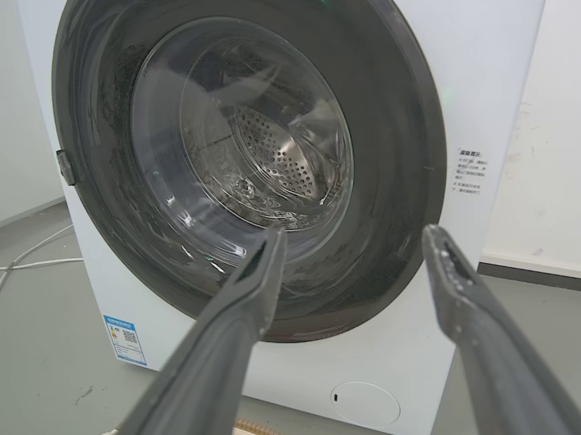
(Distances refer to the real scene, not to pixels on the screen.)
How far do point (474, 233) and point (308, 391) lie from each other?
41.1 centimetres

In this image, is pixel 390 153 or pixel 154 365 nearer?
pixel 390 153

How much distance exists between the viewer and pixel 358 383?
1.810 ft

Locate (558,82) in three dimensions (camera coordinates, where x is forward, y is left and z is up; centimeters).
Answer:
(74.2, -64.8, 33.1)

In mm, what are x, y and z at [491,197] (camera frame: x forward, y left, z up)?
(350, -218, 23)

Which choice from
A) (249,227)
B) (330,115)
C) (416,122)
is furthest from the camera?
(249,227)

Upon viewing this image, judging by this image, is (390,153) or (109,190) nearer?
(390,153)

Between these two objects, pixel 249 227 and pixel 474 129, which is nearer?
pixel 474 129

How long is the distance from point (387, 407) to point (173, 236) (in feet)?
1.432

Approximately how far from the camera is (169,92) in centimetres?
48.0

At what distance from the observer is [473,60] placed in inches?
12.11

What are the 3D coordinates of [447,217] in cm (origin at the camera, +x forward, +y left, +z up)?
(37.8, -17.9, 0.0)

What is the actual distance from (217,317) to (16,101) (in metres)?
1.442

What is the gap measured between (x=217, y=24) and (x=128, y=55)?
4.86 inches

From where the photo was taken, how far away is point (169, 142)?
1.708 ft

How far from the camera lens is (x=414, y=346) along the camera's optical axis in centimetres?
48.0

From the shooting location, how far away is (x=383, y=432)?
0.604 meters

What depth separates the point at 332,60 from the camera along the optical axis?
1.076ft

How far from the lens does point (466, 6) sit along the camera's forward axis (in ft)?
0.963

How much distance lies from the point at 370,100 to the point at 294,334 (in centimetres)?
32.1

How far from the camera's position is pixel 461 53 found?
0.310 metres

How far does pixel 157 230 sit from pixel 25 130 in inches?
40.36

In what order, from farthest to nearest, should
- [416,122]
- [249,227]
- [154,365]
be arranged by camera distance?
[154,365]
[249,227]
[416,122]
